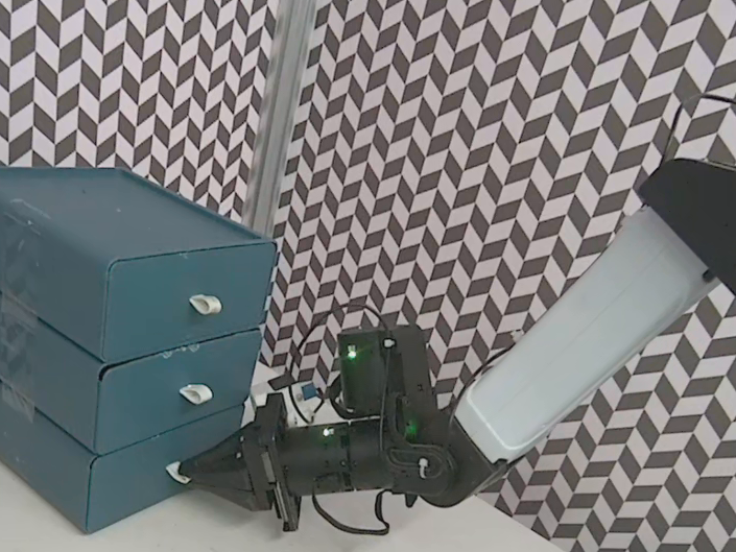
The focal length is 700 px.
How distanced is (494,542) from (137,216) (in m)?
0.46

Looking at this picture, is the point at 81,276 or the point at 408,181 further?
the point at 408,181

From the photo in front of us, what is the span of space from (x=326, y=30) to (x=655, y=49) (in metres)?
0.37

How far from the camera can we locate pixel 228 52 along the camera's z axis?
2.912 ft

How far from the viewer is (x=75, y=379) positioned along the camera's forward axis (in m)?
0.51

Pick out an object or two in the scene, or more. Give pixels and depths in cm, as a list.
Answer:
- bottom drawer [134,481]: 56.0 cm

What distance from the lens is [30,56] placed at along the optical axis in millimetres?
657

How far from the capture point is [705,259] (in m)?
0.42

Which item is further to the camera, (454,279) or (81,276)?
(454,279)

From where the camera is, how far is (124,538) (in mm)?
541

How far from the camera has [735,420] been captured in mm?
719

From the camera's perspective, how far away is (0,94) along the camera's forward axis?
2.100ft

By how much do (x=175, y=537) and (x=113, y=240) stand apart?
24.1 cm

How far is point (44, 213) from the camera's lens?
516 mm

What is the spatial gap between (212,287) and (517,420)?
0.26 metres

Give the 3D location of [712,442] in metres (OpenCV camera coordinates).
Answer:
(0.328, 0.159, 0.733)

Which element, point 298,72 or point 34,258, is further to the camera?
point 298,72

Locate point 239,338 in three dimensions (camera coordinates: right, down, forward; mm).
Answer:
(-117, 56, 634)
